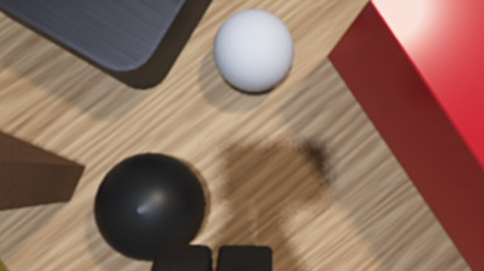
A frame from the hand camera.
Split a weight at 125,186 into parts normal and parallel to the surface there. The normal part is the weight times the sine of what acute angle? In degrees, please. 61 degrees
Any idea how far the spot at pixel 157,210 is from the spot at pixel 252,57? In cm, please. 8.6 centimeters
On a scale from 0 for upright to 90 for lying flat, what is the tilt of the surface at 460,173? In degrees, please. 0 degrees
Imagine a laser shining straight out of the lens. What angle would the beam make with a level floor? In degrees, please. 85 degrees
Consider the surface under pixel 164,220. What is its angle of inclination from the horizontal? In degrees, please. 25 degrees
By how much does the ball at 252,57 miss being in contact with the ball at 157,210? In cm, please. 4.8 centimeters
